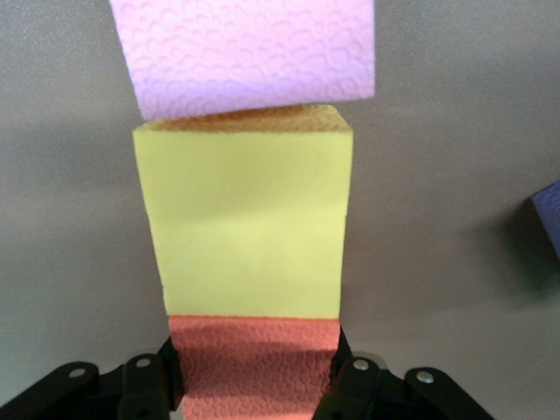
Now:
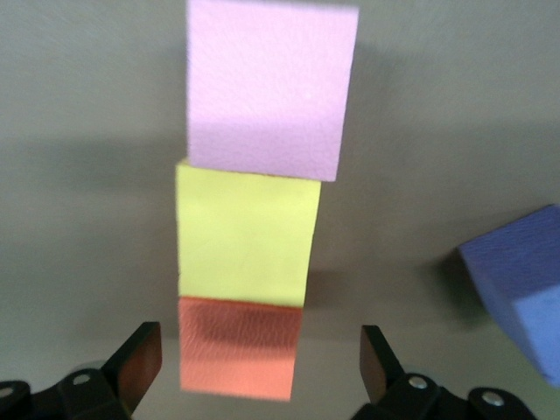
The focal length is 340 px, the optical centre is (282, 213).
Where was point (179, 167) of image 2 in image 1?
moved
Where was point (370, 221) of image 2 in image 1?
[409, 173]
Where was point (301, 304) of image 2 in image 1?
moved
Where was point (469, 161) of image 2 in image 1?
[550, 71]
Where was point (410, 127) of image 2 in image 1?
[462, 28]
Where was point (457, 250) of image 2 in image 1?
[530, 202]
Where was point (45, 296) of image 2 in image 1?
[13, 302]
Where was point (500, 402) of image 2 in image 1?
on the gripper
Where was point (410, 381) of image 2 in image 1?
on the gripper
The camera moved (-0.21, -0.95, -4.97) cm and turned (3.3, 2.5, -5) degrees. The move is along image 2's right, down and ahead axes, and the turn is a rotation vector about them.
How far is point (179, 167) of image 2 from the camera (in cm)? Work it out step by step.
Same point in image 1: it moved, so can't triangulate
Depth ≈ 13.4 cm
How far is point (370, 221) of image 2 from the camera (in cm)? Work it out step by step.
Same point in image 1: (409, 173)
Lens distortion: small
With the camera's turn undone = (409, 173) rotated by (-3.3, -2.5, 5) degrees = (394, 204)
Parallax in x = 394 − 370 = 24 px
Pixels from centre = 394 − 282 = 112 px
Depth = (focal length × move right − pixels from centre × move ahead) / parallax = (340 × (-0.21) − 112 × (-4.97)) / 24 = (-71.4 − (-556.64)) / 24 = 485.24 / 24 = 20.2 cm
